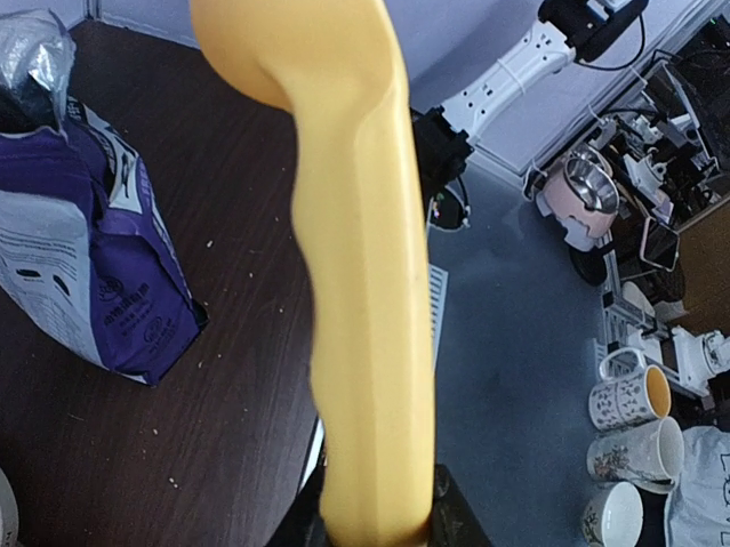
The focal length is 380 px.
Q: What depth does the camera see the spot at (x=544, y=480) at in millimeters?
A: From the viewpoint of this photo, the spot at (x=544, y=480) is 446 mm away.
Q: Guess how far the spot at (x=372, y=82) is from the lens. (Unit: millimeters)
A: The z-distance from the camera to the spot at (x=372, y=82) is 66 mm.
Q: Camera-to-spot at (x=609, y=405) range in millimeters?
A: The distance between the camera and the spot at (x=609, y=405) comes out to 491 mm.
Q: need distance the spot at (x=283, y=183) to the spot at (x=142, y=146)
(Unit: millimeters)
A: The spot at (x=283, y=183) and the spot at (x=142, y=146) sit about 214 mm from each other.
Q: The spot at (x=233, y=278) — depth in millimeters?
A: The camera sees the spot at (x=233, y=278) at a depth of 429 mm.
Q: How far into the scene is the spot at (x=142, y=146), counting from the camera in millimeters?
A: Judging by eye, the spot at (x=142, y=146) is 459 mm from the camera.
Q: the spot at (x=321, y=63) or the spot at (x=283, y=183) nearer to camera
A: When the spot at (x=321, y=63) and the spot at (x=283, y=183) are compared by distance to the camera, the closer is the spot at (x=321, y=63).
